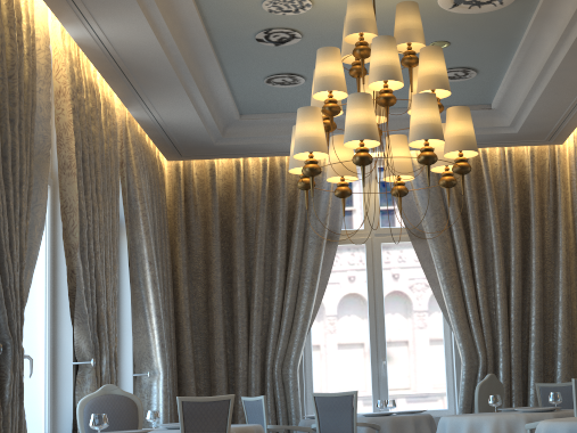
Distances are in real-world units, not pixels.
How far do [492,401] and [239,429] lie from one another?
8.03 ft

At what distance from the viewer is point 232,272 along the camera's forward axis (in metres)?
12.4

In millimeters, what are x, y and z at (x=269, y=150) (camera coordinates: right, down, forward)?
(-230, -795, 12378)

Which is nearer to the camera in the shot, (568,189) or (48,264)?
(48,264)

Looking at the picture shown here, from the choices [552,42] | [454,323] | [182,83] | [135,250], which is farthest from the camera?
[454,323]

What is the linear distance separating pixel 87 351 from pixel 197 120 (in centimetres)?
316

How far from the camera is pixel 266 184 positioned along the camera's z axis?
41.4 feet

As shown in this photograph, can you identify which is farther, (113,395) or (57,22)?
(57,22)

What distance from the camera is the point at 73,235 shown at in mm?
8610

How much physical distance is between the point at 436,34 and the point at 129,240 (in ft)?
12.9

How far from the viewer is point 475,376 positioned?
1194cm

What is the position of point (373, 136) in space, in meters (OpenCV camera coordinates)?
(0.59, -0.55, 6.94)

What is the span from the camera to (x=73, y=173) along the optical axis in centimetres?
852

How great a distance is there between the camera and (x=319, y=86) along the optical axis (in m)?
7.37

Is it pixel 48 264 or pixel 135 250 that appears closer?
pixel 48 264

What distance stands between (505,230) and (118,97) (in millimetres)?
5186

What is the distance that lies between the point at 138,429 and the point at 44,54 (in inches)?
119

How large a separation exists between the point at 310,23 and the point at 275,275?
4.18 m

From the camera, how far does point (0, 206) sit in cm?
655

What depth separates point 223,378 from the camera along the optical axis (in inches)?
477

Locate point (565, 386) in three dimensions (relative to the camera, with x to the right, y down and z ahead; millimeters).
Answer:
(2984, 1837, 10674)

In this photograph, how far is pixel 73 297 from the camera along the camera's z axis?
28.7 ft

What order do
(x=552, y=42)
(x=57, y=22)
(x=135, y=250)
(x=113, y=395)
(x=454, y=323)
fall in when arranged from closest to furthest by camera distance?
(x=113, y=395)
(x=57, y=22)
(x=552, y=42)
(x=135, y=250)
(x=454, y=323)
